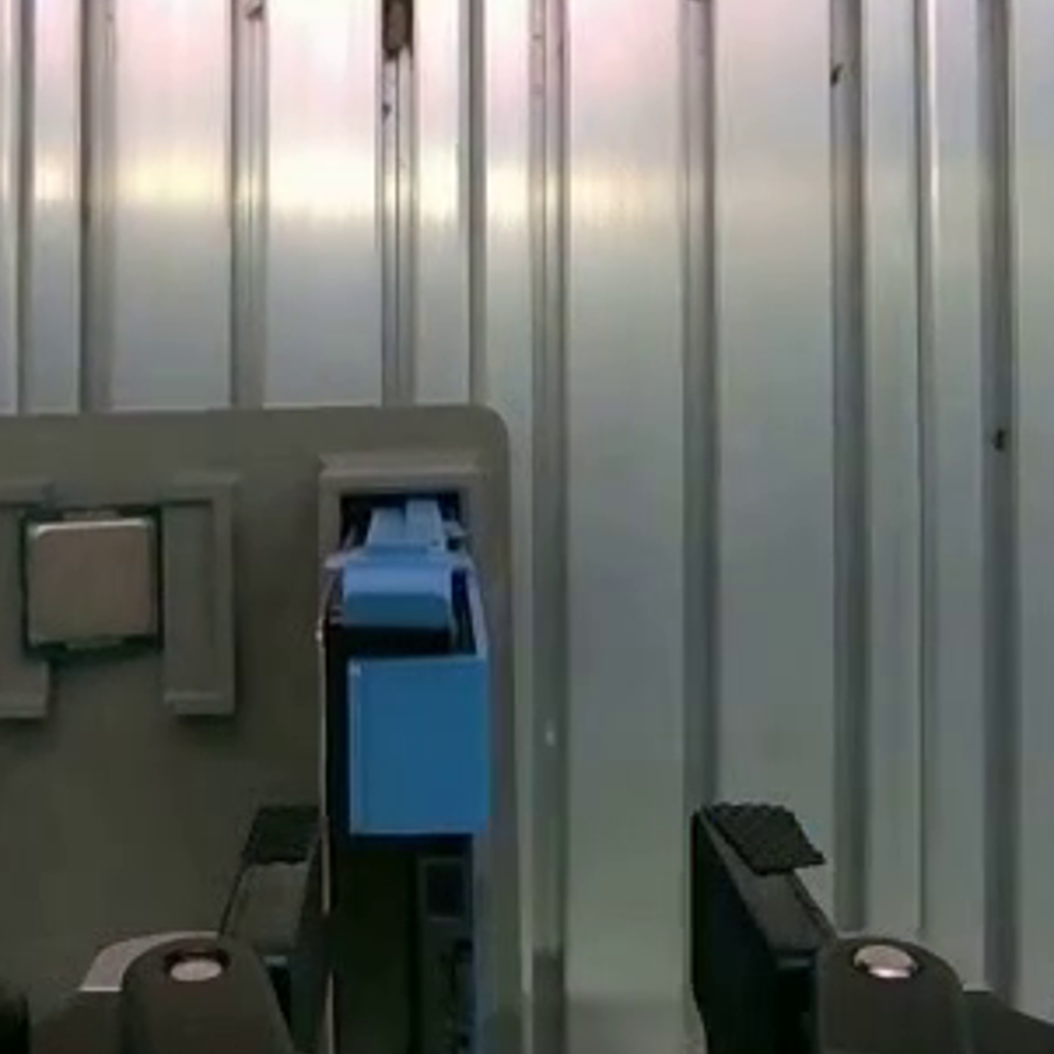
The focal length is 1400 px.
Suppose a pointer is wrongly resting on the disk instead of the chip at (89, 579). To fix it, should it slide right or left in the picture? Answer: Left
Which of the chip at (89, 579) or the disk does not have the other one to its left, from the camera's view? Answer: The chip
